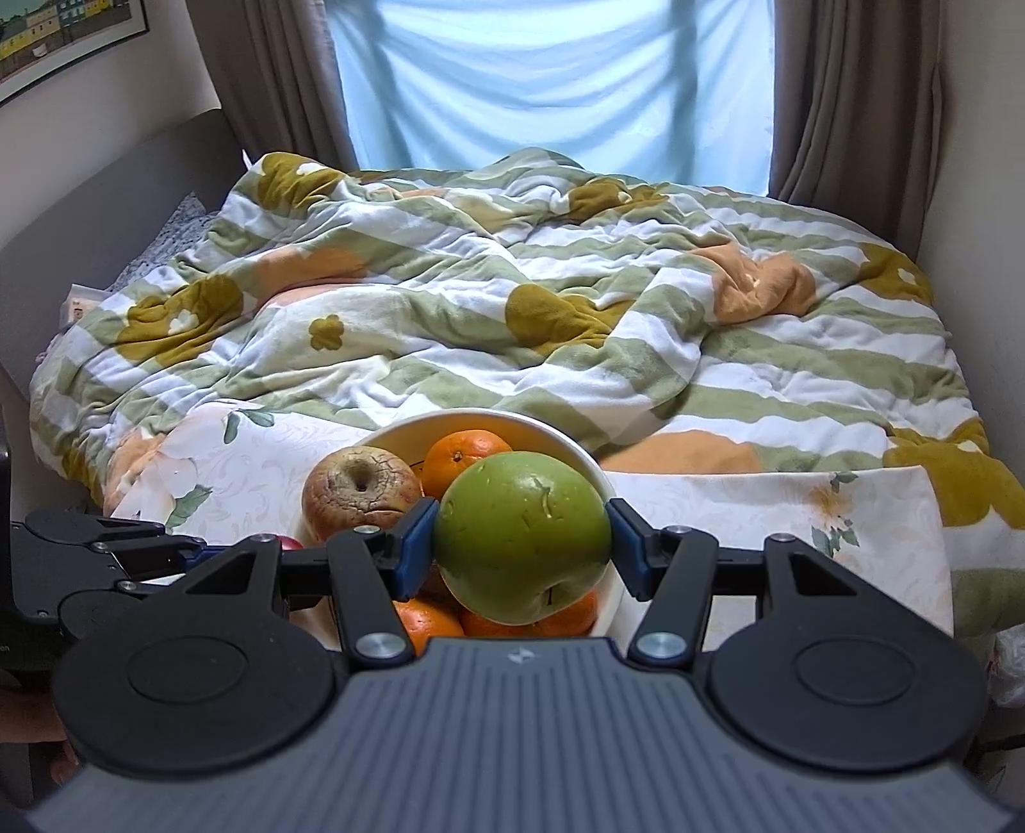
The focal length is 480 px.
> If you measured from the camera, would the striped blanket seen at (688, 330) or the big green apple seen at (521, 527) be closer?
big green apple
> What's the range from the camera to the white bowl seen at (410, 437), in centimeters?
30.8
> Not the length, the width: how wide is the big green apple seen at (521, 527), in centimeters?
4.6
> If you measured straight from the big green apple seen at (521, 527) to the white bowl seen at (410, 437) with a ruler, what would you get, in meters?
0.210
